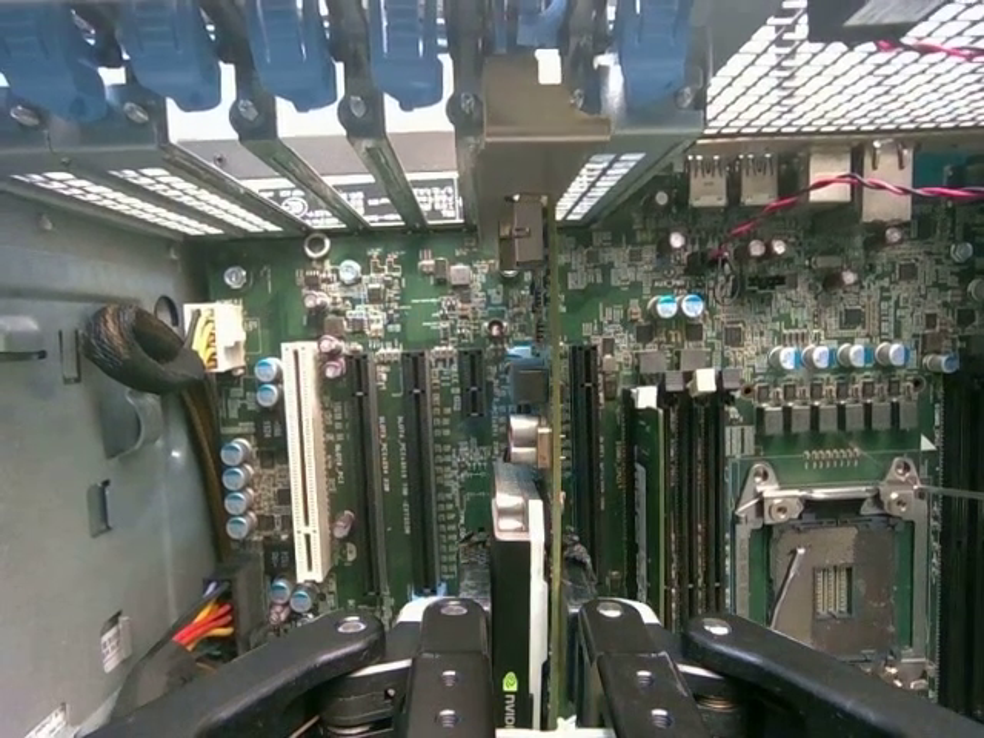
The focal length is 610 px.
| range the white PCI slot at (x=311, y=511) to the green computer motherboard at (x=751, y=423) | 166 mm |
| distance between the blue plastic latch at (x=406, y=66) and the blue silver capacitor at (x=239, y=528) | 178 mm |
